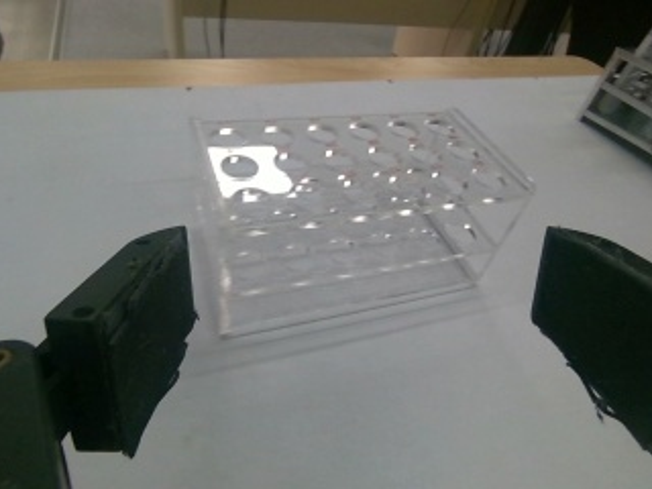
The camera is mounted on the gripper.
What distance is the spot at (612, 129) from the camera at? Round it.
43 centimeters
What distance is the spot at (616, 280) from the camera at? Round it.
8 centimeters
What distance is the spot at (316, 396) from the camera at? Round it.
20 centimeters
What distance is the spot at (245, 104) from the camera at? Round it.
37 centimeters
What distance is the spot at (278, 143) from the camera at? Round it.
21 centimeters
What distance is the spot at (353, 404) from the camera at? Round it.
20 centimeters
